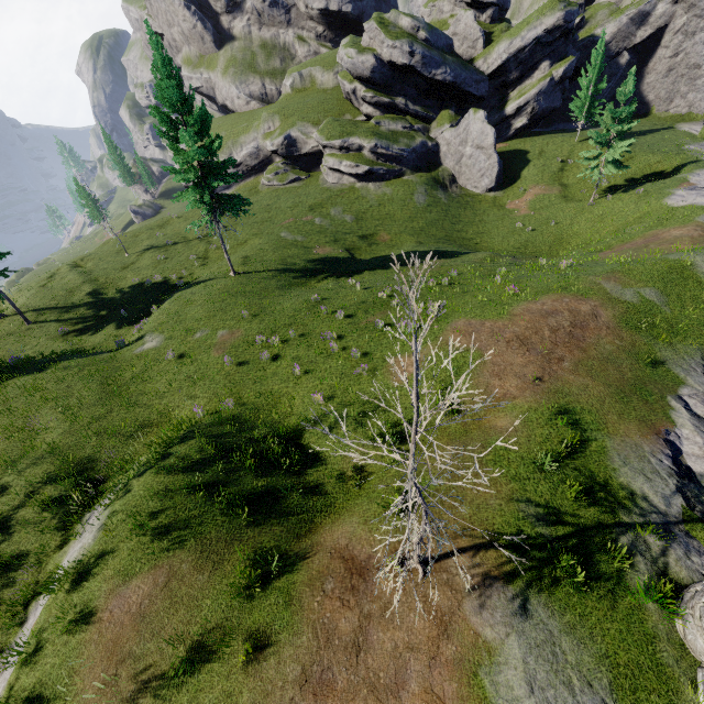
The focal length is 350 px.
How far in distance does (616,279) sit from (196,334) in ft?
79.6

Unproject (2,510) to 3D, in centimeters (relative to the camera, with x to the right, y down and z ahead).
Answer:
(-1389, 632, 1400)

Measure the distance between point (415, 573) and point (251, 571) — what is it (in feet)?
14.9

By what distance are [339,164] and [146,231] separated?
24.7 metres

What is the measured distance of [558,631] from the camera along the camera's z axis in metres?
7.95

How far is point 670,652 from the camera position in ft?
24.8

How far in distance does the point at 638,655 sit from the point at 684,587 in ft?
7.44

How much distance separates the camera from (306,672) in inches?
316

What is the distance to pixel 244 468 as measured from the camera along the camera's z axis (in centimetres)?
1336

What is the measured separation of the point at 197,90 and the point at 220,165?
185ft

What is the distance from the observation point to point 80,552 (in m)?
10.8

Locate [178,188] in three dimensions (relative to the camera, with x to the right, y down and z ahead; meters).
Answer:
(-37.68, -35.53, 76.56)

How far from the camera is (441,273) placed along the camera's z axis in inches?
1101

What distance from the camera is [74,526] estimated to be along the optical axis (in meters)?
13.3

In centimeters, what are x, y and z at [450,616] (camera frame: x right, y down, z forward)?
(236, 634, 843)

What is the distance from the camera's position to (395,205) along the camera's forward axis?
135ft

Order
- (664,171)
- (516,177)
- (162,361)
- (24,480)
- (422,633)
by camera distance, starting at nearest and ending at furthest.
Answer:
(422,633), (24,480), (162,361), (664,171), (516,177)

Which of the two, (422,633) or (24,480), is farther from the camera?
(24,480)

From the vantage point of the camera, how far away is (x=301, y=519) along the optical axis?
463 inches

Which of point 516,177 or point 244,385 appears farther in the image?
point 516,177

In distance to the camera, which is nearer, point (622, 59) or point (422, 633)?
point (422, 633)

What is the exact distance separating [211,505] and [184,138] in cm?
2197

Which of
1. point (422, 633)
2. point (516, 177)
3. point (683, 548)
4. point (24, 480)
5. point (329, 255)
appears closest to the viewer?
point (422, 633)
